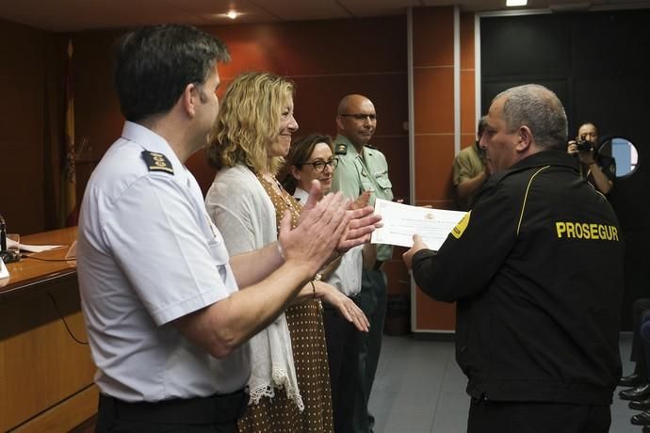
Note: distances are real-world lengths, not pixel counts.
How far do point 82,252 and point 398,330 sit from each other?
572cm

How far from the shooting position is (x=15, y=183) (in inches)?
303

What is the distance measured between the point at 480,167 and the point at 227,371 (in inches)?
209

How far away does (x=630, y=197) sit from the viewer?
6.92m

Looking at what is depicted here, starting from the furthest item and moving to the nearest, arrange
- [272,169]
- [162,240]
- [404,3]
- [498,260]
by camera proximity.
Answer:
[404,3] → [272,169] → [498,260] → [162,240]

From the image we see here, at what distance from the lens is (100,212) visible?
1.51 m

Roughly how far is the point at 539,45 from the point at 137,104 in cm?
594

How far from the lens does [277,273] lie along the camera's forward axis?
161 centimetres

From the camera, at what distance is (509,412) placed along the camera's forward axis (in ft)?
7.45

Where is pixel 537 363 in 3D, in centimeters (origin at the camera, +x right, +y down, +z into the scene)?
(56, 39, 225)

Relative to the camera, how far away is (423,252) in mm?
2562

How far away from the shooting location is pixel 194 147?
1.73 m

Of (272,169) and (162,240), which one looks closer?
(162,240)

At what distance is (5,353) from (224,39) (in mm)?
5042

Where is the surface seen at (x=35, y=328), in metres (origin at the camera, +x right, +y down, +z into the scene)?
(-1.15, 0.45, 3.37)

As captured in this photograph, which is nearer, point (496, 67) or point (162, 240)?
point (162, 240)

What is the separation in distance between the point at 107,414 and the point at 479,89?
228 inches

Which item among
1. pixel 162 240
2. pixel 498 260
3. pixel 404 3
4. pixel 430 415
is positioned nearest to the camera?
pixel 162 240

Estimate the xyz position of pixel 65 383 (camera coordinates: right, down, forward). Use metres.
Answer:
(-1.11, 0.71, 3.61)

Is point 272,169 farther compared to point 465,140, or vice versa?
point 465,140

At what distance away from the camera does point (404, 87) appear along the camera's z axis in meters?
7.41

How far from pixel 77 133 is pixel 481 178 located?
3929 millimetres

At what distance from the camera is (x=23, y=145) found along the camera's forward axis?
774cm
